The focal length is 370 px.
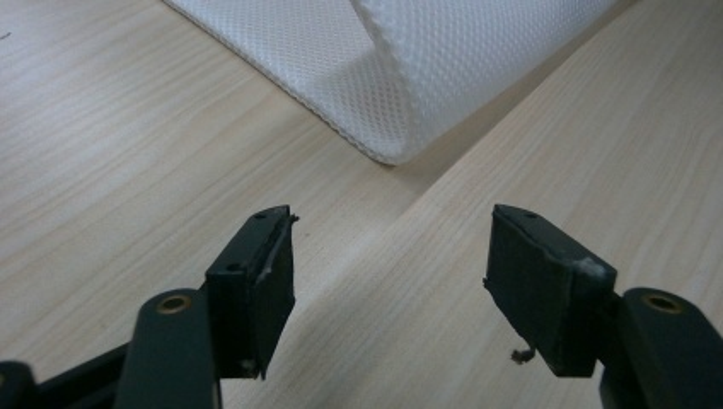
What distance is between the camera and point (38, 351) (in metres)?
0.122

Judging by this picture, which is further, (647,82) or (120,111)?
(647,82)

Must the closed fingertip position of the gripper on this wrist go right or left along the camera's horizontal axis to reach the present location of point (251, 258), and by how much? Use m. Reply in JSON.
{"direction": "left", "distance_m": 0.031}

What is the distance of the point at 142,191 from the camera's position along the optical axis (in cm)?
15.8

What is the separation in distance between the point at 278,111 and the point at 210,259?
83 millimetres

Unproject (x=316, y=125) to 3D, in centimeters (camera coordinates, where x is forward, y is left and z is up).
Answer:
(18.4, 2.3, 4.0)

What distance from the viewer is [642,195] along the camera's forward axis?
17.5cm

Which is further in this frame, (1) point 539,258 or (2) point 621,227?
(2) point 621,227

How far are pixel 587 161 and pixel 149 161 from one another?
209 millimetres

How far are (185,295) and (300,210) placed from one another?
9.1 centimetres

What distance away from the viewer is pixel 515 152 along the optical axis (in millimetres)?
184

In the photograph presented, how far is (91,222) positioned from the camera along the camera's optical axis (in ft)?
0.487

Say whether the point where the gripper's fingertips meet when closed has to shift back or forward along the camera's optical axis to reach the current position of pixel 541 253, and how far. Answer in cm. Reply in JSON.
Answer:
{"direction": "back", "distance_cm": 3.9}

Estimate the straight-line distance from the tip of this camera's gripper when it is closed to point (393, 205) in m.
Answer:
0.050

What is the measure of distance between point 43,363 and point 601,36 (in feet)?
1.090

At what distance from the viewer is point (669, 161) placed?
0.617 ft

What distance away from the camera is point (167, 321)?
0.062 meters

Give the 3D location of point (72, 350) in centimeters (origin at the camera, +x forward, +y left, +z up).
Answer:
(12.3, 9.7, -4.9)

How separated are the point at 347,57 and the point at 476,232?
0.399 feet

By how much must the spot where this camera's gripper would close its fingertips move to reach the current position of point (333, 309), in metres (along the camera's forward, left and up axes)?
(0.023, 0.020, -0.031)

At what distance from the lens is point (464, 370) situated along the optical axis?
0.128 m

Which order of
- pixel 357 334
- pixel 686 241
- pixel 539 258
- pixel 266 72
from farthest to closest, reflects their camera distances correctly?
pixel 266 72 > pixel 686 241 > pixel 357 334 > pixel 539 258

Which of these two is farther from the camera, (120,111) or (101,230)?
(120,111)

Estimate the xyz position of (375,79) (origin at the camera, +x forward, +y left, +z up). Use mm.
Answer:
(199, -8, 68)

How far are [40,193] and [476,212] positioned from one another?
0.609ft

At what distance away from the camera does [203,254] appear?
0.474 feet

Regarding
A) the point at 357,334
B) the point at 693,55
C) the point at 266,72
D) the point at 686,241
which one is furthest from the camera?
the point at 693,55
